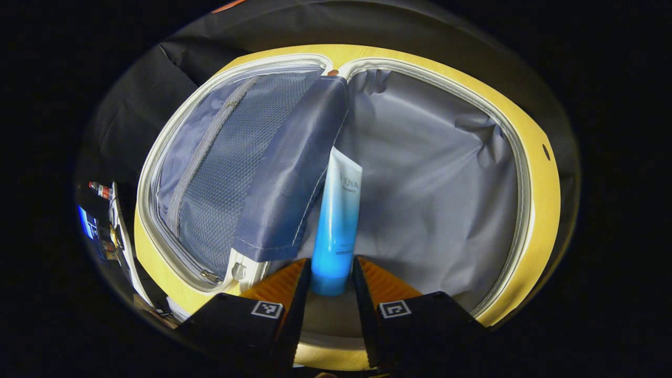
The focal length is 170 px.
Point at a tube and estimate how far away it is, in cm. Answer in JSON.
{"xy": [339, 210], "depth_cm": 11.3}
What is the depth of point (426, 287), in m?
0.121
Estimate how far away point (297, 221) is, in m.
0.113
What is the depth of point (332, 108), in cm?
11.3
